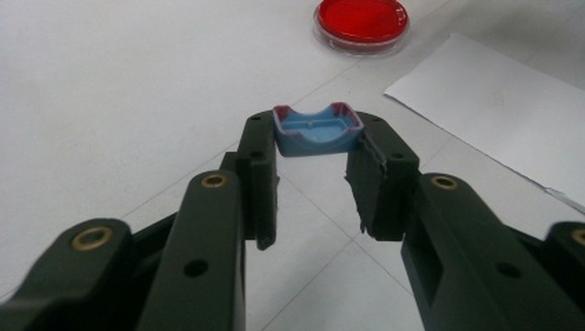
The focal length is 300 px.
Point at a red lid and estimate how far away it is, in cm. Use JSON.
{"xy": [362, 21], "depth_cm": 24.8}
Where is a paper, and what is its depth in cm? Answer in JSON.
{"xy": [508, 108], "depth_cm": 21.0}
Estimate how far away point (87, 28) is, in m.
0.260
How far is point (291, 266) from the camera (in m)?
0.147
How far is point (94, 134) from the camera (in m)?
0.193
